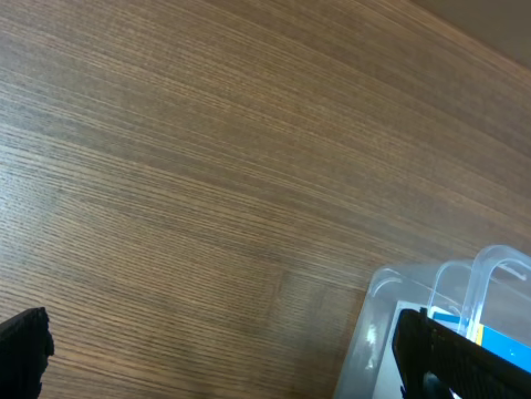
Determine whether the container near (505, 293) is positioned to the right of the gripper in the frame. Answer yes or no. Yes
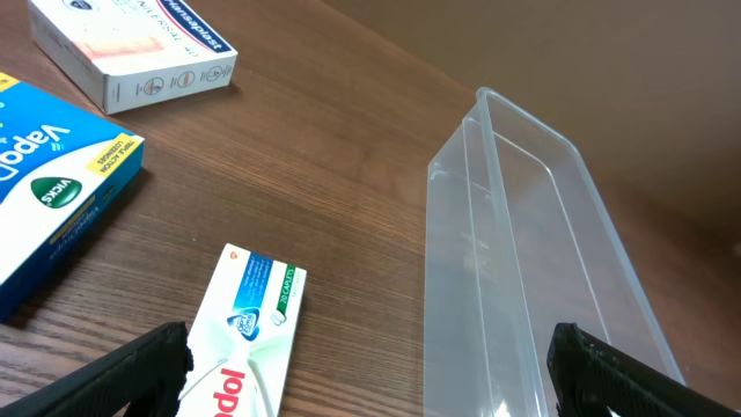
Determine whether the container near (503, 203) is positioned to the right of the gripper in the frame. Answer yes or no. Yes
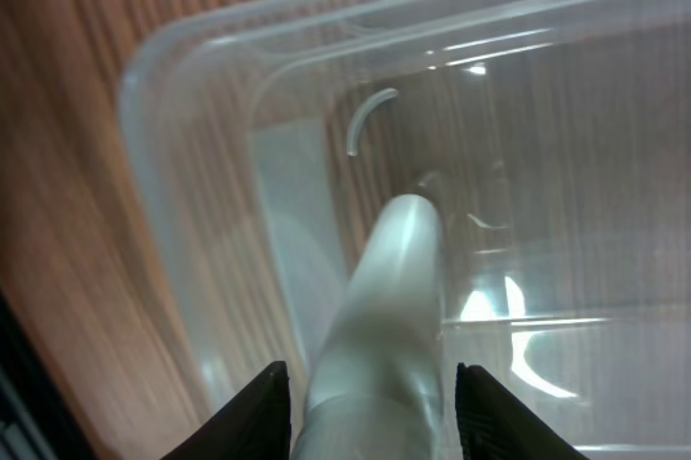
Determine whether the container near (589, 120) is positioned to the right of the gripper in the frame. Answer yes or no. Yes
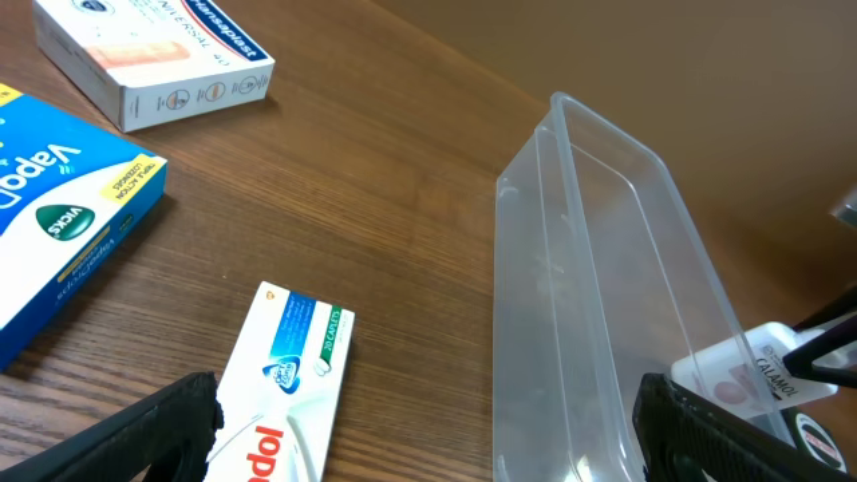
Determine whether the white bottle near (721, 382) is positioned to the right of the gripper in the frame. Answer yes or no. Yes
